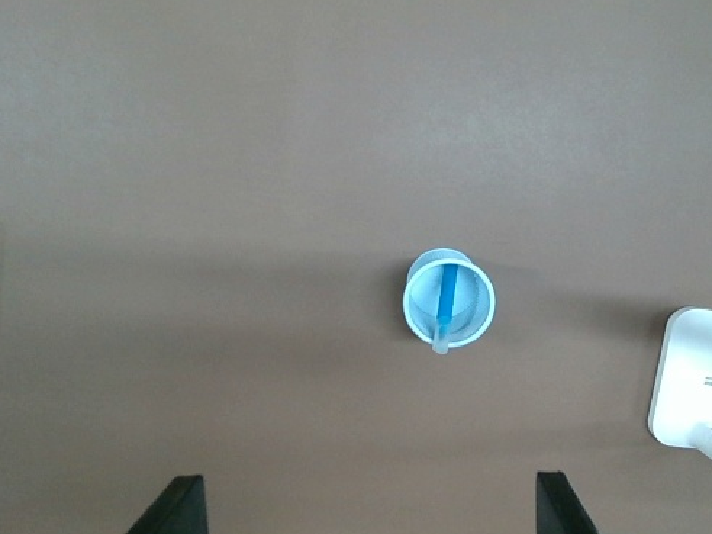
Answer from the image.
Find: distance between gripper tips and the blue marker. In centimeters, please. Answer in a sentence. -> The distance separating the blue marker from the fingertips is 43.0 centimeters.
